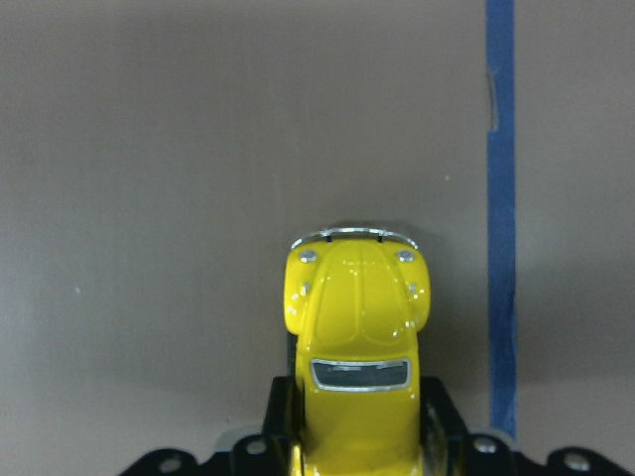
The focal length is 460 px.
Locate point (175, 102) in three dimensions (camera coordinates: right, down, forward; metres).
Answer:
(-0.049, -0.047, 0.157)

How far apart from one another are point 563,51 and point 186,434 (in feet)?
0.624

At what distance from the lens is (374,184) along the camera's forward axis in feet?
0.528

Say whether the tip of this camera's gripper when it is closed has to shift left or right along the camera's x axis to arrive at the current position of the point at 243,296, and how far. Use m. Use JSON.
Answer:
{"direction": "left", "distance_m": 0.040}

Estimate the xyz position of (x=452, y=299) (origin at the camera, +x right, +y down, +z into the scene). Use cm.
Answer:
(4.8, 2.2, 16.5)

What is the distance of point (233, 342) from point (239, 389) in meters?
0.017

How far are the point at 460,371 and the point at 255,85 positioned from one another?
125 millimetres

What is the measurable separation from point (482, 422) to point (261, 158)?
12.6cm

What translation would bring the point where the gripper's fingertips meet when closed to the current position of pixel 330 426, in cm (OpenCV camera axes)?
(-1.0, -0.7, -3.5)

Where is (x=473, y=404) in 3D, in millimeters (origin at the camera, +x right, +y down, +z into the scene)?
(56, 60, 169)

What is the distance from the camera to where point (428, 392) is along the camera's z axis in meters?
0.131

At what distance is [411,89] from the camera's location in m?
0.158

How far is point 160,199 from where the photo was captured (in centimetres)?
15.9

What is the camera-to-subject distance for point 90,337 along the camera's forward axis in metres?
0.163

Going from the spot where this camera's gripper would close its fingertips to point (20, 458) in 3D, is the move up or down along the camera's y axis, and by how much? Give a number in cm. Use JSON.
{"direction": "down", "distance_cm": 2.2}

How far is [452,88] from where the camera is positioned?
0.521 ft

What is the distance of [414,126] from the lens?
0.159m

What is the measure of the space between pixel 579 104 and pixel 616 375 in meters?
0.100

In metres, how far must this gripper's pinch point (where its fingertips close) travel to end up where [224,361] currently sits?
0.049

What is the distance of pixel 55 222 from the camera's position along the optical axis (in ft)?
0.521

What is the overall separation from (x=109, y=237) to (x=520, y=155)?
0.146m

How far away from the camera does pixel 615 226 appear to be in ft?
0.541
